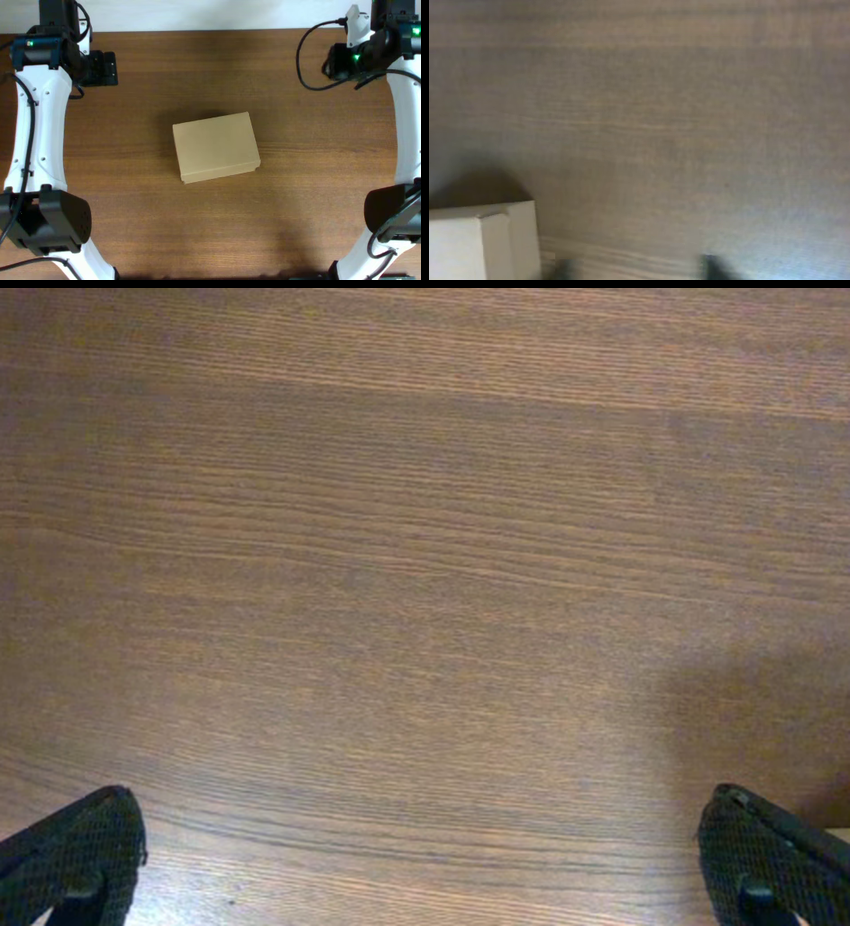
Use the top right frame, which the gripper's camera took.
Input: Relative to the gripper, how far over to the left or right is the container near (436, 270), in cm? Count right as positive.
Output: -19.2
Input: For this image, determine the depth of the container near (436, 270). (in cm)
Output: 27.2
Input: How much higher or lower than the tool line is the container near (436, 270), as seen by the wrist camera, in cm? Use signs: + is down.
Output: +13.6
